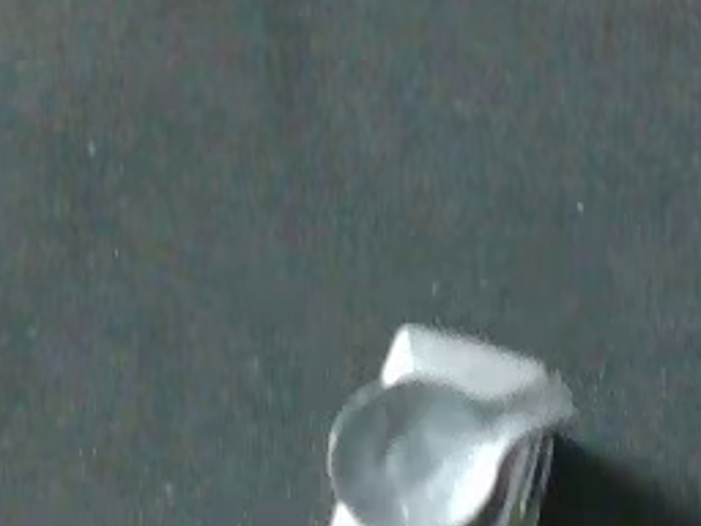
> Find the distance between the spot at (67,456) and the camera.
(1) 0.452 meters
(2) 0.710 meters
(1)
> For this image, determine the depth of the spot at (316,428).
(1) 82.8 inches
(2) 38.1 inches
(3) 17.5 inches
(3)
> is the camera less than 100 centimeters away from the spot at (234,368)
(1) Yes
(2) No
(1)
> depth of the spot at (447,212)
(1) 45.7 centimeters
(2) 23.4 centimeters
(1)
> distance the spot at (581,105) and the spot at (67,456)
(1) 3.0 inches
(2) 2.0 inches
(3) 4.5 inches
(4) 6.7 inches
(4)
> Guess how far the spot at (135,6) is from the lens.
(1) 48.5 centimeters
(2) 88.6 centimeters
(1)
